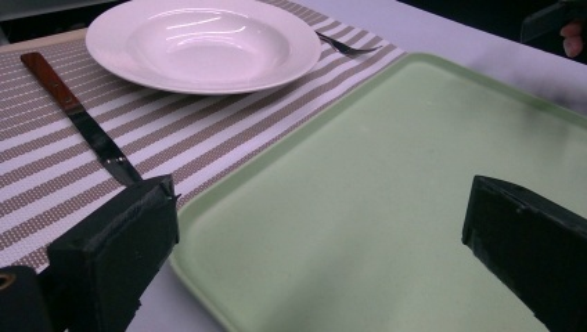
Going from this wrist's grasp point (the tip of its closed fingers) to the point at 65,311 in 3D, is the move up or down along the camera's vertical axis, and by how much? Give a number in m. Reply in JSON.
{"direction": "down", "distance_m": 0.019}

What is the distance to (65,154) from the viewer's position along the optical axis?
21.0 cm

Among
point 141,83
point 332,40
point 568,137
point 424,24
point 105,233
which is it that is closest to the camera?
point 105,233

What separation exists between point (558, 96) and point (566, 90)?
0.026 meters

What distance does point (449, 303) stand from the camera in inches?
6.65

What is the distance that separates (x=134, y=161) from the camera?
214mm

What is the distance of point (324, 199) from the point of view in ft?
0.687

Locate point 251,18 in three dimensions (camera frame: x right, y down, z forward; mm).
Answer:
(-50, -174, 352)

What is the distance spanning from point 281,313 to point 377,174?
125mm

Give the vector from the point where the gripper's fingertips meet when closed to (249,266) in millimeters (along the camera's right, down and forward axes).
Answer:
(-34, 49, 56)

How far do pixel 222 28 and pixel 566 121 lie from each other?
1.282ft

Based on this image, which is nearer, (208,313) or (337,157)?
(208,313)

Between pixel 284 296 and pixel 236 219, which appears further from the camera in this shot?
pixel 236 219

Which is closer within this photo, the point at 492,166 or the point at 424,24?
the point at 492,166

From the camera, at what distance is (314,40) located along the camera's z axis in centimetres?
31.2

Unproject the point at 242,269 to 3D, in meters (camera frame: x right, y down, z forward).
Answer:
(-0.029, 0.058, 0.169)

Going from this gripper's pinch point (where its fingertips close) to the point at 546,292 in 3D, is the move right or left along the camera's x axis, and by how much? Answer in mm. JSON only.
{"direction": "right", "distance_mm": 46}

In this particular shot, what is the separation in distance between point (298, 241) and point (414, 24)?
0.434m

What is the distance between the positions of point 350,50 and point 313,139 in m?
0.185

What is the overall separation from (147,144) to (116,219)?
0.181 m

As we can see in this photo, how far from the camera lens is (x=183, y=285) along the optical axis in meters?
0.161

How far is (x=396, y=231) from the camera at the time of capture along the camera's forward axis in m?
0.198

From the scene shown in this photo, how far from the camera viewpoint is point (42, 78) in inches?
9.91

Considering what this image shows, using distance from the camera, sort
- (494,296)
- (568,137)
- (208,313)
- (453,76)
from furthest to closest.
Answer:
1. (453,76)
2. (568,137)
3. (494,296)
4. (208,313)

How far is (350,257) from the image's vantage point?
18.1 cm

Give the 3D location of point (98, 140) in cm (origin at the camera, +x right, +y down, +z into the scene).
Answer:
(-14.4, -1.9, 22.0)

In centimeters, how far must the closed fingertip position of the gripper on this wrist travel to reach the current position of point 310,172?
11.2
